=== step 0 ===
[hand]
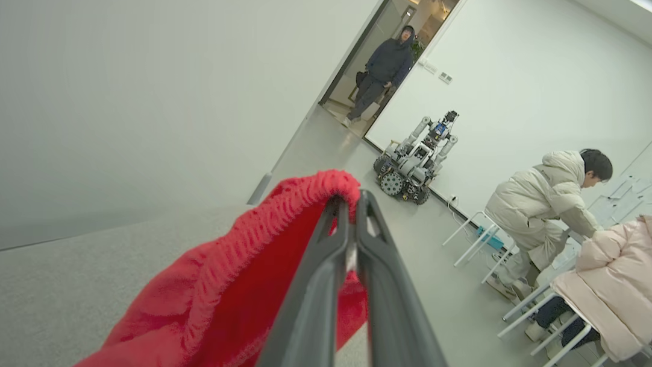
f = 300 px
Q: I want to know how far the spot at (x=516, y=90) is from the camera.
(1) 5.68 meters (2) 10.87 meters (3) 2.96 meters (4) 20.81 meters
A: (3) 2.96 meters
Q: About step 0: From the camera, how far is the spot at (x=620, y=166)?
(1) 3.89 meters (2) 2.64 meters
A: (2) 2.64 meters
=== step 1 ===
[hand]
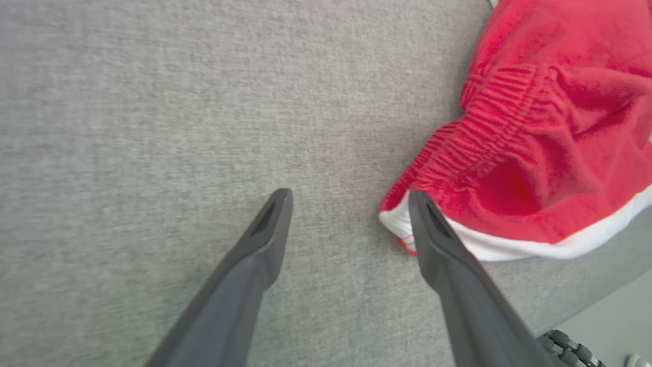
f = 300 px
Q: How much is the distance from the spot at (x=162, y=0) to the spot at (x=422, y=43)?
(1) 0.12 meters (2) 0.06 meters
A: (1) 0.12 meters
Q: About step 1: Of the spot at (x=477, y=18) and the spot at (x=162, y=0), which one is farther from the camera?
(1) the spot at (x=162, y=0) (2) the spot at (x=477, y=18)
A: (2) the spot at (x=477, y=18)
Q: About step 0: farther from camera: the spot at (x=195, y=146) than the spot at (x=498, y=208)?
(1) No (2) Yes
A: (1) No
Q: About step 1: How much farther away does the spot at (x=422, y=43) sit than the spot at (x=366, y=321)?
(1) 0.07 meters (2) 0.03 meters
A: (2) 0.03 meters
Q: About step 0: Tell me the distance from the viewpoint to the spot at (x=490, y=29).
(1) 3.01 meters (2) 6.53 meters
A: (1) 3.01 meters
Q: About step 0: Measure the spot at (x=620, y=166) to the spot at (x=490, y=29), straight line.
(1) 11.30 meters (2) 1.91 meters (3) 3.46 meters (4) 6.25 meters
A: (2) 1.91 meters
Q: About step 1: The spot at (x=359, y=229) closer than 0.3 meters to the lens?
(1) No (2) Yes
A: (2) Yes
